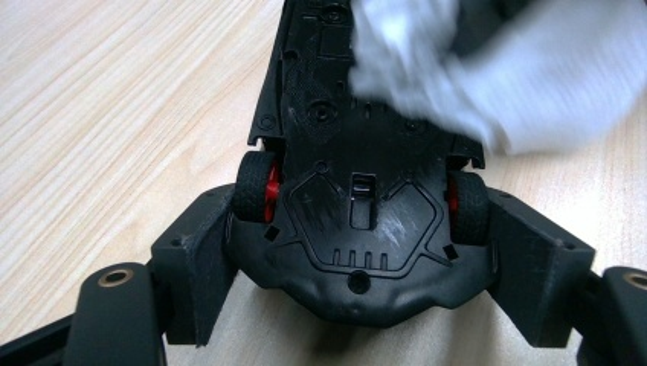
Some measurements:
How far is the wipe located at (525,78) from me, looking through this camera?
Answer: 3.5 in from the camera.
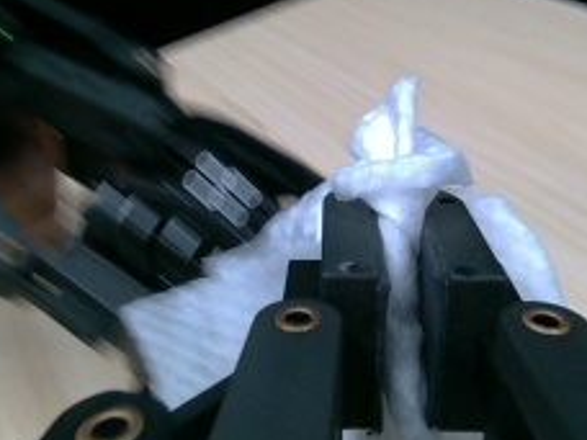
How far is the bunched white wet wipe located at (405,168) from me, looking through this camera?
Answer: 3.7 in from the camera.
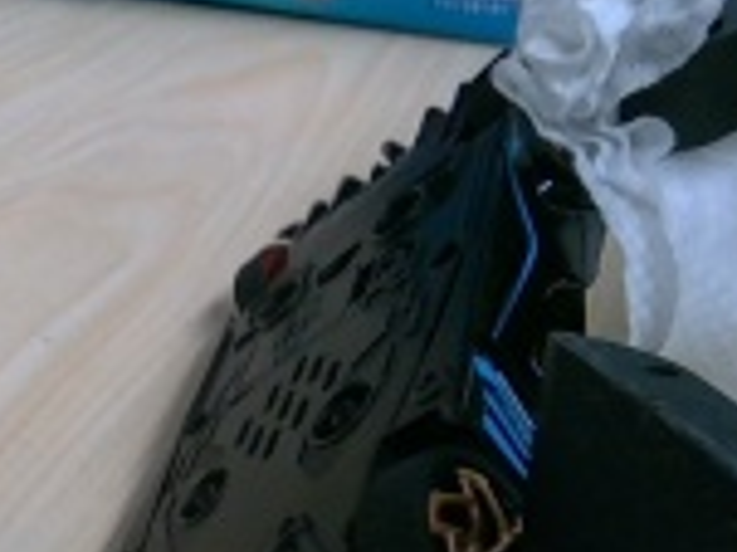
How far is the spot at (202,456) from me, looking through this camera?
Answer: 6.5 in from the camera.
